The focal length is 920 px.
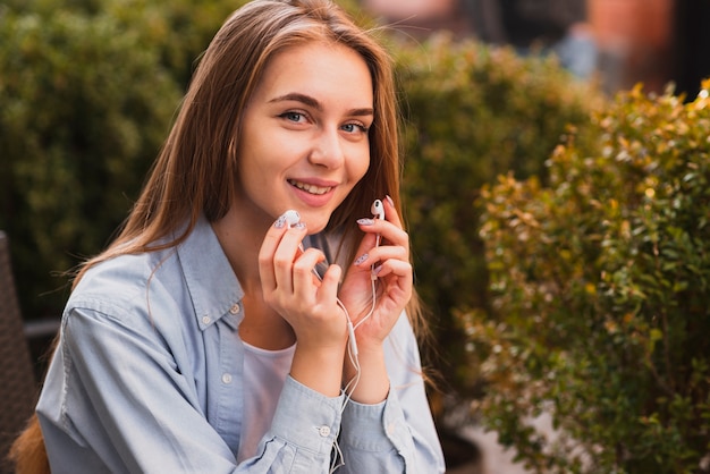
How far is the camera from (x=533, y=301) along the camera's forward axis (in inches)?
97.6

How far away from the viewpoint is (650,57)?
31.6 ft

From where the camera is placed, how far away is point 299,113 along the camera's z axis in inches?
70.6

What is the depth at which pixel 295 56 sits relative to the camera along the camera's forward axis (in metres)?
1.79

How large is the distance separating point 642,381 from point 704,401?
145mm

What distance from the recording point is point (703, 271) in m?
2.01

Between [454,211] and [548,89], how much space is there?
75 centimetres

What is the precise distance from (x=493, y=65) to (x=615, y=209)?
6.52 ft

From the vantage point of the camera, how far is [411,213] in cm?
378

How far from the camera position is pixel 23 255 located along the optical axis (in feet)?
12.6

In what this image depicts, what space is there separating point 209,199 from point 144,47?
249 centimetres

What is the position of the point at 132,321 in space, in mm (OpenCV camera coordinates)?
(-408, 155, 1688)

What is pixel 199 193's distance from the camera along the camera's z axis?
1860 millimetres

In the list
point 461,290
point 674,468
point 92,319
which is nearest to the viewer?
point 92,319

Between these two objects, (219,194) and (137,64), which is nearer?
(219,194)

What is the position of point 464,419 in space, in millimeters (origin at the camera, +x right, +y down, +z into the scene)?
(495, 823, 4168)

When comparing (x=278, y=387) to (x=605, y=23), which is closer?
(x=278, y=387)

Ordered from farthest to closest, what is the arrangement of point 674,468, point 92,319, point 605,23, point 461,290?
point 605,23 → point 461,290 → point 674,468 → point 92,319

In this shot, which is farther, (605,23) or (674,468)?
(605,23)

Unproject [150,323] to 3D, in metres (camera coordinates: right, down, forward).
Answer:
(-0.38, 0.16, 1.72)

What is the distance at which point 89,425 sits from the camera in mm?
1712

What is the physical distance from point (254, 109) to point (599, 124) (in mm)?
1087

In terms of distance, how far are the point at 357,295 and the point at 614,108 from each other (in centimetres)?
99
